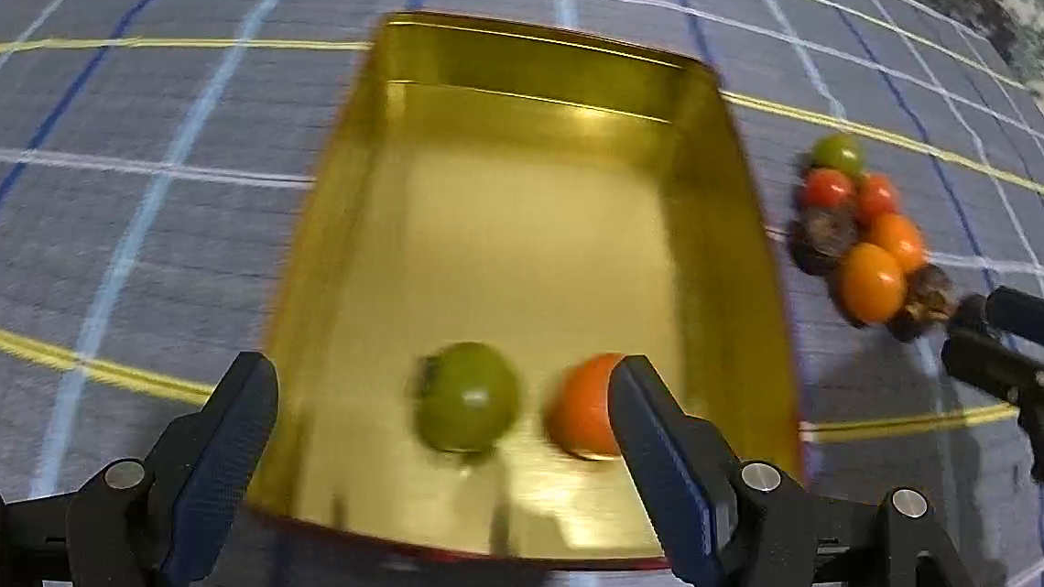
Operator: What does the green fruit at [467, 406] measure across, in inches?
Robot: Maybe 1.4 in.
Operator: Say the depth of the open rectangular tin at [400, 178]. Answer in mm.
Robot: 265 mm.
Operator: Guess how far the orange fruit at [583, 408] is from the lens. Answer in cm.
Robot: Somewhere near 17.4 cm.
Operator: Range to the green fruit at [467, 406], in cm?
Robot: That's 17.0 cm.
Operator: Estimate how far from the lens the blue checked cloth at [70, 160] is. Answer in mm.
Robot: Somewhere near 263 mm.
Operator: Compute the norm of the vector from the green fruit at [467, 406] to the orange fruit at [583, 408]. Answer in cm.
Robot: Best guess: 3.9 cm.
